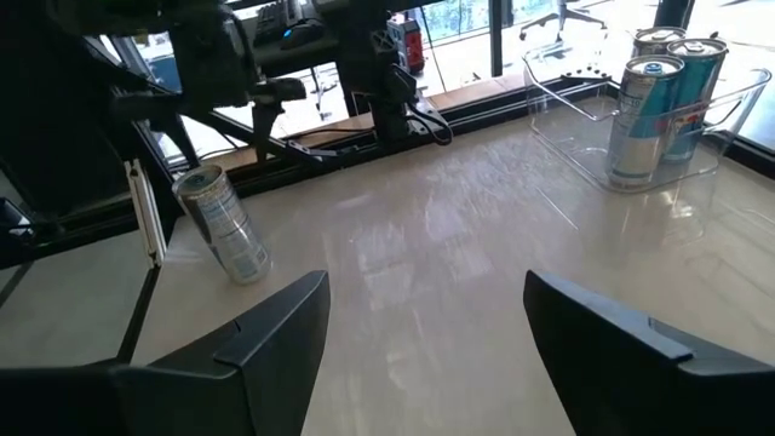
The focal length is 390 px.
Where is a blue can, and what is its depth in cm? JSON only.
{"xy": [700, 52], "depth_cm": 40.4}
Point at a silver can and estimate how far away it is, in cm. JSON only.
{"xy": [202, 189], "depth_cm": 38.2}
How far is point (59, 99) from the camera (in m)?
0.505
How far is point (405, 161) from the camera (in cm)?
61.4
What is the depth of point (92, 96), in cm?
49.0
